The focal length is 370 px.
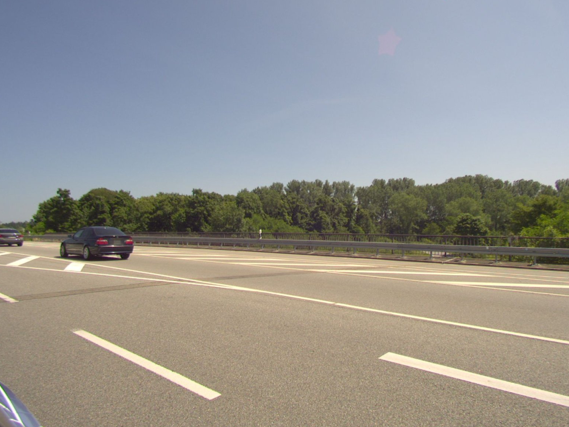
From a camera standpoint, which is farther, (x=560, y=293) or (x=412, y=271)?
(x=412, y=271)

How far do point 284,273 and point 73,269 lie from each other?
7224 millimetres

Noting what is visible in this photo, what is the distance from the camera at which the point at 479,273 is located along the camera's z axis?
11.7 metres

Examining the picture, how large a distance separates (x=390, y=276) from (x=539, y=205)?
28780 millimetres

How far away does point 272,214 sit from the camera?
7977 cm

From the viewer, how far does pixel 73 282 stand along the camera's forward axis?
9889mm

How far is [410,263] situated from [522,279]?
5726 millimetres

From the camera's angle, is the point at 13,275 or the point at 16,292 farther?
the point at 13,275

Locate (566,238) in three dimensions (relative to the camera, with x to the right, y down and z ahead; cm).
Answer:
(1101, 95, 1396)

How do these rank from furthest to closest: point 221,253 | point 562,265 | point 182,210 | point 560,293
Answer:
point 182,210 → point 221,253 → point 562,265 → point 560,293

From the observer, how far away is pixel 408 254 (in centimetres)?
1799

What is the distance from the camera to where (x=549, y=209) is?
31.3 m

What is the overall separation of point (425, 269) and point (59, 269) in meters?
12.5

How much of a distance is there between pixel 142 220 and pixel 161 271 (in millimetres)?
67523

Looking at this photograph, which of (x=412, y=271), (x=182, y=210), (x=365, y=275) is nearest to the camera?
(x=365, y=275)

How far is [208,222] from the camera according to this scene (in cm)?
7275

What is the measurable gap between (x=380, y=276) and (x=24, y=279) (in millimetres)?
9860

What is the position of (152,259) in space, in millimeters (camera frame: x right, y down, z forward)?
(-6201, 2098, 17563)

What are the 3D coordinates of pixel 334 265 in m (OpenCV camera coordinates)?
(1.95, 1.97, 14.27)

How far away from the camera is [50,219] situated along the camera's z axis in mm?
64546

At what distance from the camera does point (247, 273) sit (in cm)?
1155

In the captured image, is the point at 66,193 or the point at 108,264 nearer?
the point at 108,264

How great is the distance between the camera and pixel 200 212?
6398 cm
